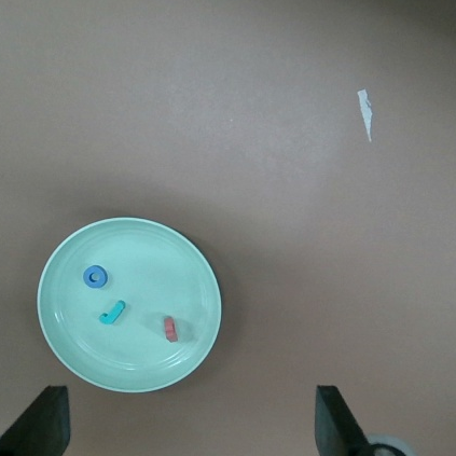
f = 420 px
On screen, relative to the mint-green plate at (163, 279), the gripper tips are lower.
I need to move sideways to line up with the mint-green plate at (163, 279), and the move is 5.4 cm left.
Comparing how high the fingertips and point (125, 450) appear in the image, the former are higher.
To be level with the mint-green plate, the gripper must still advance 30.4 cm.
